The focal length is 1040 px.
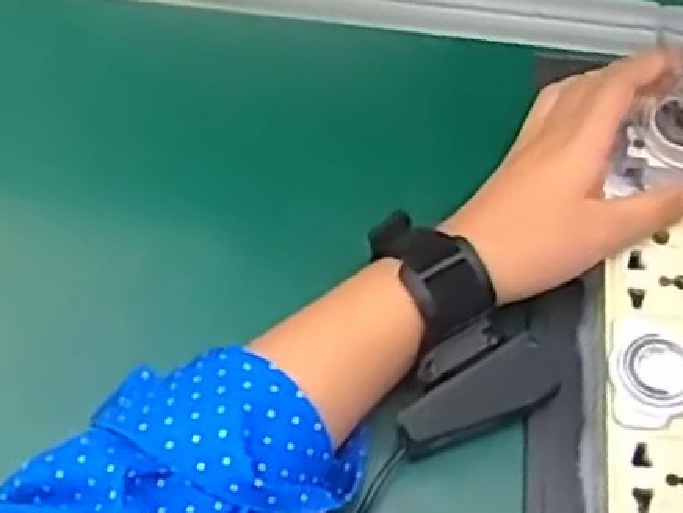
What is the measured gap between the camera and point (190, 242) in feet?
1.894

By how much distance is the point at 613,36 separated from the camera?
22.09 inches

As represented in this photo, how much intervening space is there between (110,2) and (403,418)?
28.8 centimetres

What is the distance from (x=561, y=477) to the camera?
0.444 meters

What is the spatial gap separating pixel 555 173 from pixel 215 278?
0.211 metres

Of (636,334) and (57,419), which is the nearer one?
(636,334)

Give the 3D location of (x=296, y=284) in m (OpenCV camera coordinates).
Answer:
(-0.025, 0.016, 0.576)

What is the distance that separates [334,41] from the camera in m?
0.561

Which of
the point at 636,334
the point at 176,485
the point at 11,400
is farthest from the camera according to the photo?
the point at 11,400

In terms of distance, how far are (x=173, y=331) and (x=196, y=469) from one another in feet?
0.623

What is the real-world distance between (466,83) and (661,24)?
114 millimetres

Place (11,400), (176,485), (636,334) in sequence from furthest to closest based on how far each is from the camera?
(11,400), (636,334), (176,485)

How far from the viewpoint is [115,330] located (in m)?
0.561

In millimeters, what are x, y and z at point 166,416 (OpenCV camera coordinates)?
(-67, 61, 399)

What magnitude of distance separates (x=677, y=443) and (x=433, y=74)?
240mm

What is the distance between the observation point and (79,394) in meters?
0.546

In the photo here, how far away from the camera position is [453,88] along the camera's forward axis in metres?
0.558

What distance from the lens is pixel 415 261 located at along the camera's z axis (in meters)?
0.427

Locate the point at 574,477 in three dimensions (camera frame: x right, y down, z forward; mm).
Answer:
(101, 96, 445)

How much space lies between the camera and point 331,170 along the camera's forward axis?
22.70 inches

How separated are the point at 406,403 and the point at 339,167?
18.1 centimetres

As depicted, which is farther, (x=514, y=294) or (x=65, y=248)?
(x=65, y=248)

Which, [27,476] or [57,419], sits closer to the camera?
[27,476]
